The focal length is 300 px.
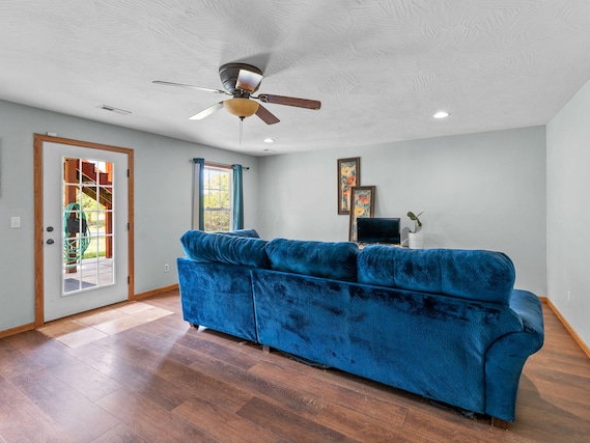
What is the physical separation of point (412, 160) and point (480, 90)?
2.06m

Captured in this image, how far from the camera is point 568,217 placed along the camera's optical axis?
2964 millimetres

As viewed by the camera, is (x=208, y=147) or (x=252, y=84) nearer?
(x=252, y=84)

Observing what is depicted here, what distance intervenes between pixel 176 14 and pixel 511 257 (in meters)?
4.60

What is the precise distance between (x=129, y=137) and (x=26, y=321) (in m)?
2.42

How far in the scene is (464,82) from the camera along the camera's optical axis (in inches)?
100

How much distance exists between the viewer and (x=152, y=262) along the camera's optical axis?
14.8 feet

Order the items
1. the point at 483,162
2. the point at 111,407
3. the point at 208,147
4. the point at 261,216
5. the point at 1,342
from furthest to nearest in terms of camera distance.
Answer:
the point at 261,216
the point at 208,147
the point at 483,162
the point at 1,342
the point at 111,407

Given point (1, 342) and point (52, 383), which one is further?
point (1, 342)

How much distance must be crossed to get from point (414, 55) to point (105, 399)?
3139 millimetres

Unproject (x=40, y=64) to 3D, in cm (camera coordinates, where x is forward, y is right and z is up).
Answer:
(234, -189, 117)

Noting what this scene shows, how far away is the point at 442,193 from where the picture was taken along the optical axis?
4533mm

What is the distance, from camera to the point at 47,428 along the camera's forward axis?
5.93 feet

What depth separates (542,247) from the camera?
3873 millimetres

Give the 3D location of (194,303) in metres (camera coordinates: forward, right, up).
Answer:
(3.13, -1.02, -0.83)

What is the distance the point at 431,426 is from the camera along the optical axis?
1.73 m

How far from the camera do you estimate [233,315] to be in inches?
112

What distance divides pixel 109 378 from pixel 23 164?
246 centimetres

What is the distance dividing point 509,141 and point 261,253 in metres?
3.75

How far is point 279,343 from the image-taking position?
2559 millimetres

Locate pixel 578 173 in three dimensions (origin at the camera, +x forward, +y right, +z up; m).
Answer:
(2.69, 2.58, 0.44)

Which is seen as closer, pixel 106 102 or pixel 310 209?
pixel 106 102

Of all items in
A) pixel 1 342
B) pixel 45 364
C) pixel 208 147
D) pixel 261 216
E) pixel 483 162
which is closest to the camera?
pixel 45 364
